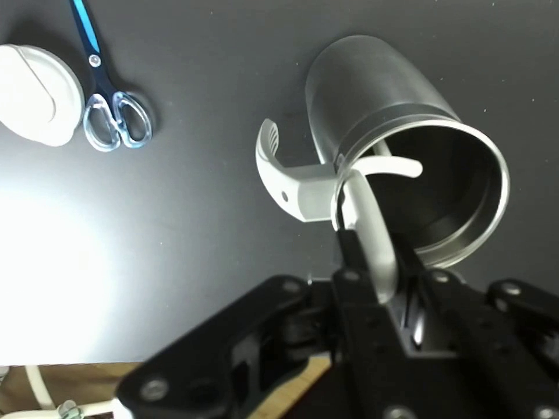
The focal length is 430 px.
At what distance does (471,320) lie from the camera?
0.097m

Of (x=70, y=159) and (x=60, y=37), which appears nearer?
(x=60, y=37)

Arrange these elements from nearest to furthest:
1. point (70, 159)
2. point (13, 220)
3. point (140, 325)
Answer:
point (70, 159)
point (13, 220)
point (140, 325)

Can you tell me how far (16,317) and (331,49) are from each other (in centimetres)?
51.1

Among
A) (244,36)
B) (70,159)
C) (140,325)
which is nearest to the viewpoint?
(244,36)

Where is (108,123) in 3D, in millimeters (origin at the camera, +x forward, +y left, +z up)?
(430, 169, 85)

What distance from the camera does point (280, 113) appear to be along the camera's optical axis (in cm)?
42.5

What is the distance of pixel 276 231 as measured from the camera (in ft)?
1.616

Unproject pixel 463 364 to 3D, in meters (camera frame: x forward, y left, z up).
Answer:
(0.091, -0.040, -0.034)

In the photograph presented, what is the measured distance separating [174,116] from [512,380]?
15.80 inches

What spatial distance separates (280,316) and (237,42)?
1.111ft

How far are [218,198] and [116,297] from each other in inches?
7.79

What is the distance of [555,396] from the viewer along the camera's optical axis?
0.236 ft

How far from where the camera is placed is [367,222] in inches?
6.33

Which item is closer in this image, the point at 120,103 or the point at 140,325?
the point at 120,103

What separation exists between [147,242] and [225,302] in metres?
0.124

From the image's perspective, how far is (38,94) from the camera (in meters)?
0.406

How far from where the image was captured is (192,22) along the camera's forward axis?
0.387m

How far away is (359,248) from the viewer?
0.494ft

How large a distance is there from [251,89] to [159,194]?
0.155 m

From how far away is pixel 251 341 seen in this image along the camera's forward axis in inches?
3.92

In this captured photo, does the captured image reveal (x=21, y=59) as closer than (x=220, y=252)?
Yes

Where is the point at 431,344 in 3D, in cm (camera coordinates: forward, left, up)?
(11.4, -4.1, -3.7)
